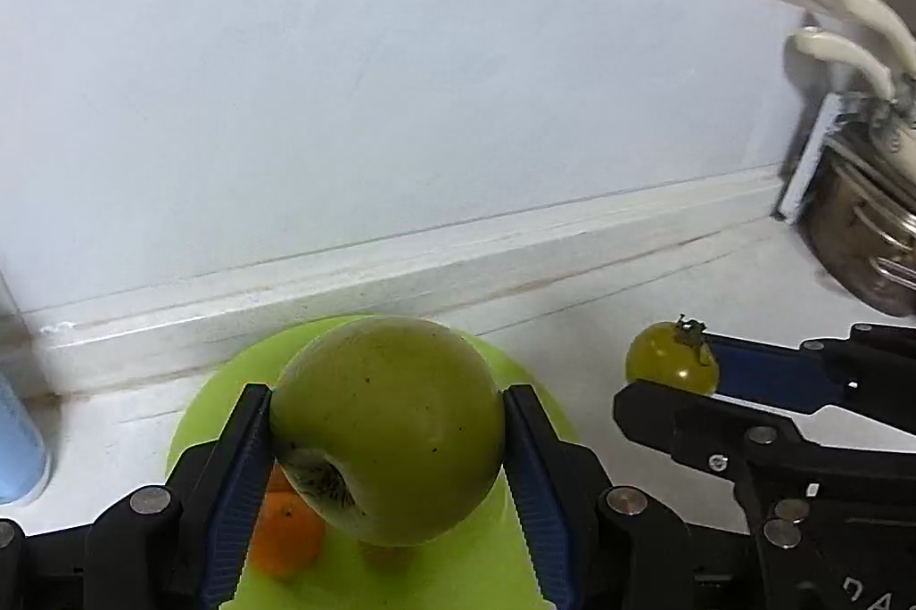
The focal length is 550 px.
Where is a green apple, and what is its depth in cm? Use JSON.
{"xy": [385, 414], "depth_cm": 9.1}
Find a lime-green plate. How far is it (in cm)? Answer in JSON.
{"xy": [460, 595], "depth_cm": 22.2}
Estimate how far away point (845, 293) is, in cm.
42.4
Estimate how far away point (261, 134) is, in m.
0.270
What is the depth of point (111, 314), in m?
0.296
